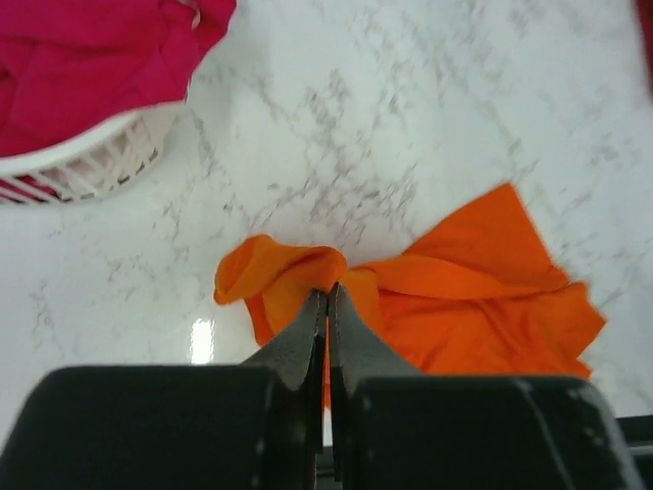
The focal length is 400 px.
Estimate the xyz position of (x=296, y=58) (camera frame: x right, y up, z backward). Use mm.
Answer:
(-49, 259, -548)

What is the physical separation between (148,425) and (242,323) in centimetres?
44.8

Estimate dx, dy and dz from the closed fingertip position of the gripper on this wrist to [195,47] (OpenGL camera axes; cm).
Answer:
(-12.3, 20.0, -21.2)

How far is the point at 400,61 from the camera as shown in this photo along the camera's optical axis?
0.573 m

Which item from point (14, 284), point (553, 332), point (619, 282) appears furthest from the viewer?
point (619, 282)

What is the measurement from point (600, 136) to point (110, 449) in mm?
735

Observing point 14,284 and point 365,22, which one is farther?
point 365,22

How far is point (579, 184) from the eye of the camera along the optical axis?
0.577m

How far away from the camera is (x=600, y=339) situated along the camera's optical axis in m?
0.531

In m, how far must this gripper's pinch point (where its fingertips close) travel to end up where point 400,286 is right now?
0.338

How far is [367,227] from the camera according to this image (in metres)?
0.513

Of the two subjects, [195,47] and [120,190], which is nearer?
[195,47]

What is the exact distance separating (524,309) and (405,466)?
1.727ft

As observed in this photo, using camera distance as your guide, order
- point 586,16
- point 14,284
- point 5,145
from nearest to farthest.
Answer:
1. point 5,145
2. point 14,284
3. point 586,16

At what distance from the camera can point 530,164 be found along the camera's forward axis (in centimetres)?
57.1

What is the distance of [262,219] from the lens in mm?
494

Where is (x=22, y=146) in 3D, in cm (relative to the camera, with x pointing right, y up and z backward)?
(-27.5, 8.9, -35.2)

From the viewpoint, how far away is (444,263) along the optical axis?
19.26 inches

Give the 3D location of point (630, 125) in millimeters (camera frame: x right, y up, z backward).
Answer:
(463, 189, -615)

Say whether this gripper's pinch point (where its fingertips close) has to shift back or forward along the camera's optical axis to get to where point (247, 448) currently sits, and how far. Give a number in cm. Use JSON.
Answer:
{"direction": "back", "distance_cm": 11.6}

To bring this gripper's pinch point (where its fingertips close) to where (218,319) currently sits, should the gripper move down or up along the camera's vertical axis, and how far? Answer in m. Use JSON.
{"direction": "down", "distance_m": 0.065}

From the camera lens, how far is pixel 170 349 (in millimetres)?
446

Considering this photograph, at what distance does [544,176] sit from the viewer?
22.46 inches

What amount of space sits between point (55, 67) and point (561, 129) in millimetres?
636

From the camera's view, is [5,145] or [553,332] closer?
[5,145]

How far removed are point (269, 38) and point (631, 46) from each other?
0.586 metres

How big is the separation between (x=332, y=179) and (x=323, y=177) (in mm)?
11
